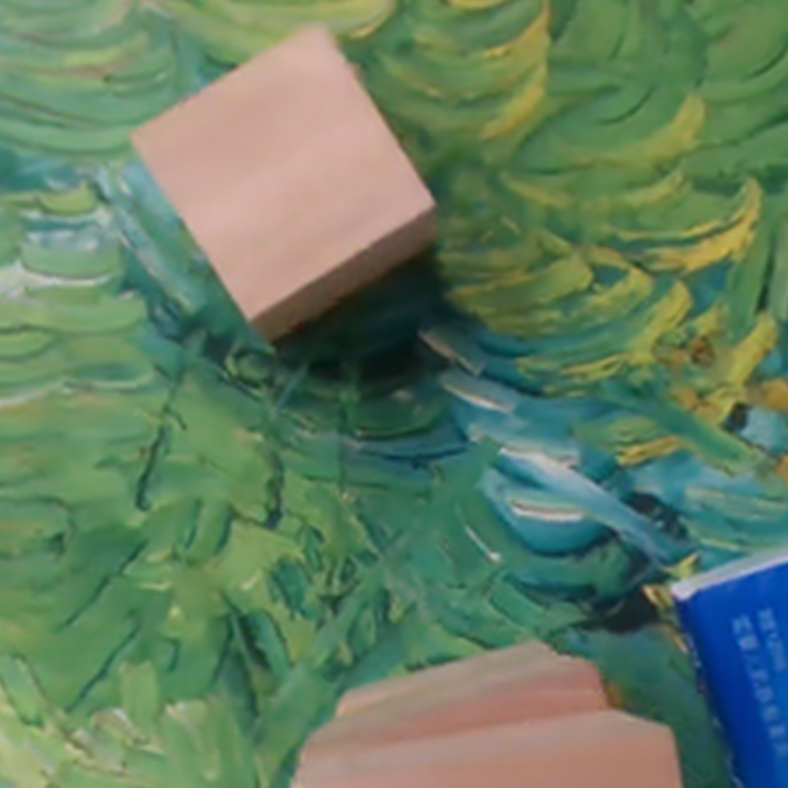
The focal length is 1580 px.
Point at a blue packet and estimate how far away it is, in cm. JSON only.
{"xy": [775, 611], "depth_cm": 44.2}
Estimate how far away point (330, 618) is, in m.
0.477
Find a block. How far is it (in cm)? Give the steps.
Location: (274, 159)
Edges: (225, 79), (356, 290)
Apparent size = √((356 - 225)² + (290 - 79)²) = 248 px
Actual size ≈ 6.5 cm
Depth = focal length × actual size / apparent size = 1580 × 6.5 / 248 = 41.4 cm
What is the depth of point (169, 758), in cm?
47.1
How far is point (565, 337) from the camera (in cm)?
48.5
